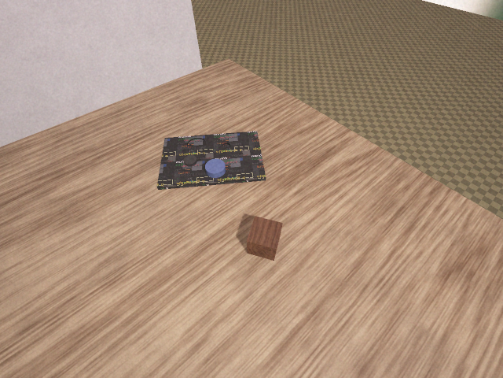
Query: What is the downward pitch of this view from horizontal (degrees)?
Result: 53
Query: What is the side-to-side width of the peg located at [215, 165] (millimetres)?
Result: 36
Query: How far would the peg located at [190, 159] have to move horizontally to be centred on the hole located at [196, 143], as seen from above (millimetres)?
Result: 50
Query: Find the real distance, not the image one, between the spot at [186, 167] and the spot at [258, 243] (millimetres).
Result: 216
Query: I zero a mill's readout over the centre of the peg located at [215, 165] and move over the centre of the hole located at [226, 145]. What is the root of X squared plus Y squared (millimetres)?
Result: 68
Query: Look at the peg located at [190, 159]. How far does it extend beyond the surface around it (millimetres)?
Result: 6
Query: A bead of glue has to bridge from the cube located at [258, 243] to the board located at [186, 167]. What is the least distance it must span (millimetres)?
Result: 97
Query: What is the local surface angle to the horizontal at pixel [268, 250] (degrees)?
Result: 89
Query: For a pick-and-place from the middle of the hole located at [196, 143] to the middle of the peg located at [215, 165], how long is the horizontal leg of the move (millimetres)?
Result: 86
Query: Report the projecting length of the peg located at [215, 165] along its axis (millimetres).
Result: 12
